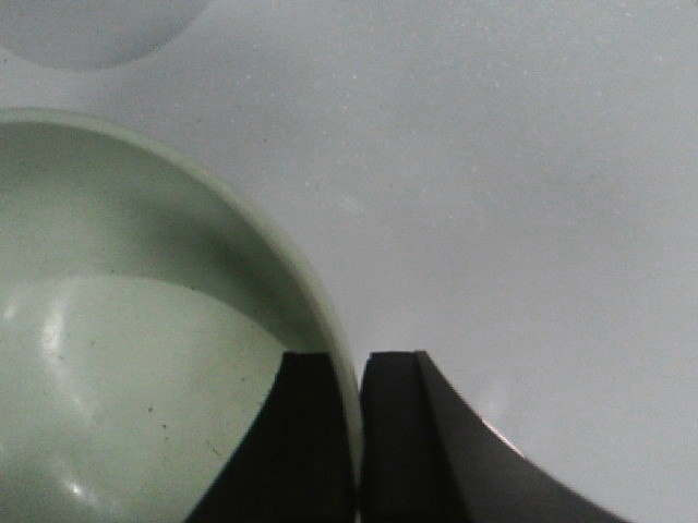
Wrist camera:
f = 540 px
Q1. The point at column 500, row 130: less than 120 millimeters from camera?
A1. nope

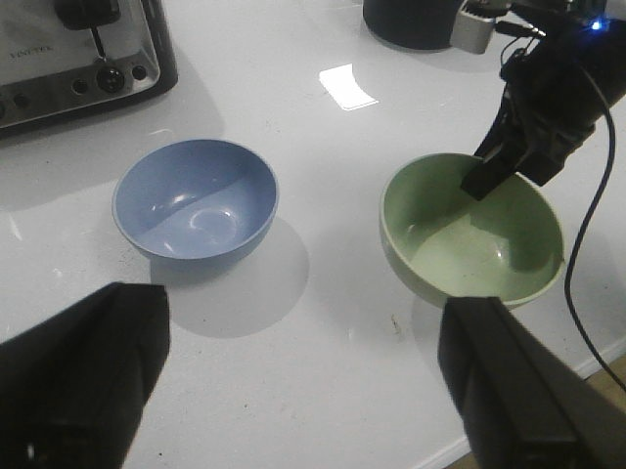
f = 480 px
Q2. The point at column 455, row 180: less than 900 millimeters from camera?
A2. yep

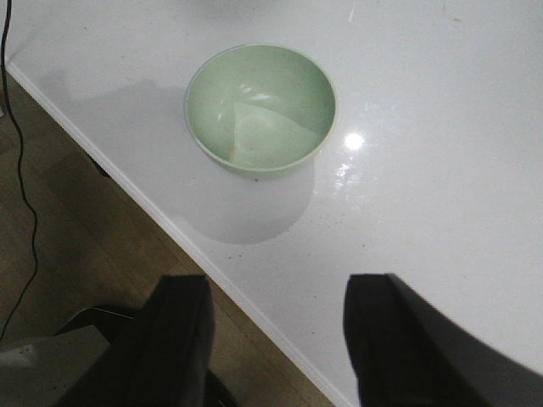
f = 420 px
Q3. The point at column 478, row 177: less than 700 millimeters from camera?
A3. yep

